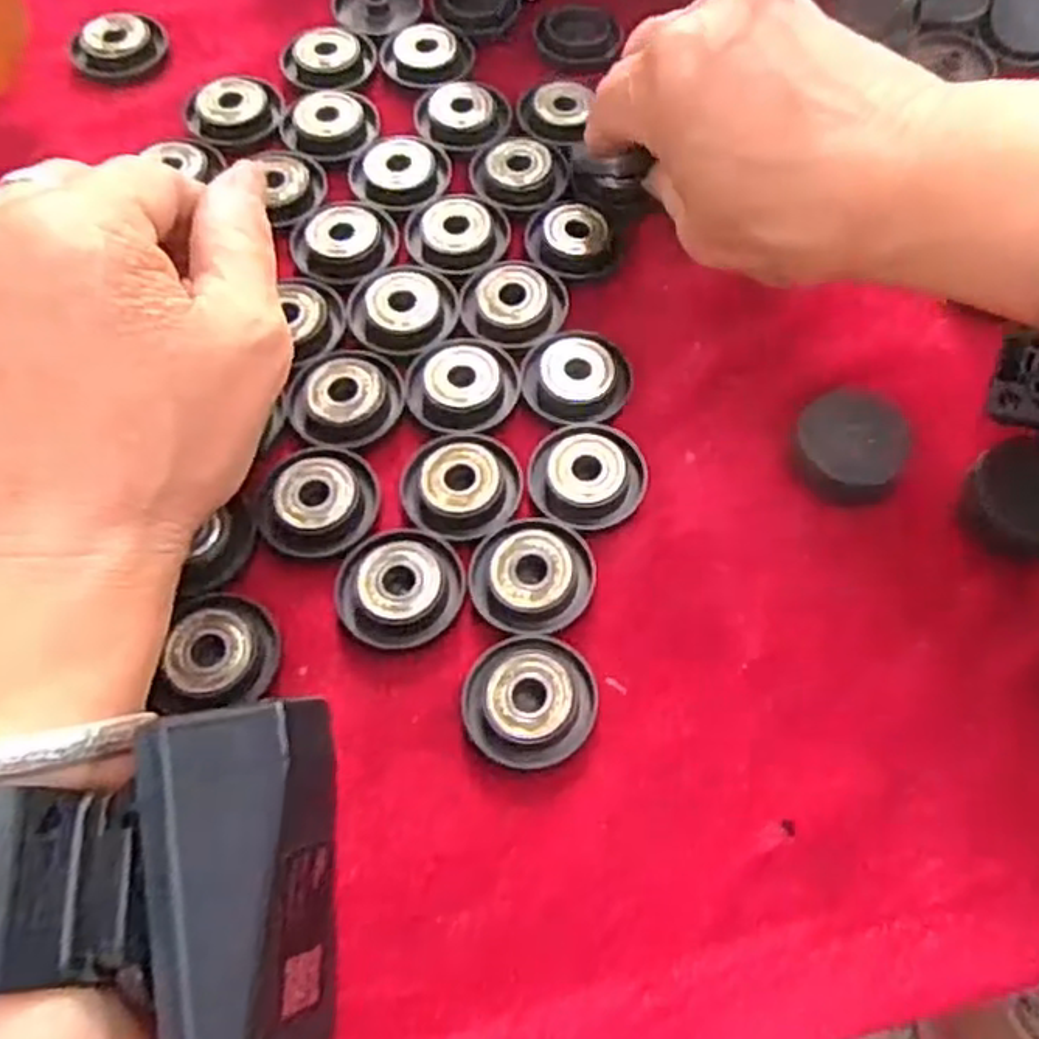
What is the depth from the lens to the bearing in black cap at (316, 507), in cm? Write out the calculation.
Opposite edges: (256, 506), (378, 506)
Actual span parallel to the image plane ~ 3.3 cm
Span in pixels = 378 - 256 = 122 px
Focal length ~ 940 px
Distance from the camera = focal length * actual span / span in pixels = 940 * 3.3 / 122 = 25.4 cm
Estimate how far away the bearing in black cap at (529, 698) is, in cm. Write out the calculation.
Opposite edges: (460, 706), (597, 706)
Actual span parallel to the image plane ~ 3.4 cm
Span in pixels = 597 - 460 = 137 px
Distance from the camera = focal length * actual span / span in pixels = 940 * 3.4 / 137 = 23.3 cm
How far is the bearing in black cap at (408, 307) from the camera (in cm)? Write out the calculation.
Opposite edges: (348, 313), (457, 313)
Actual span parallel to the image plane ~ 3.4 cm
Span in pixels = 457 - 348 = 109 px
Distance from the camera = focal length * actual span / span in pixels = 940 * 3.4 / 109 = 29.3 cm
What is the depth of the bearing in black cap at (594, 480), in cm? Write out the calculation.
Opposite edges: (528, 480), (646, 480)
Actual span parallel to the image plane ~ 3.3 cm
Span in pixels = 646 - 528 = 118 px
Distance from the camera = focal length * actual span / span in pixels = 940 * 3.3 / 118 = 26.3 cm
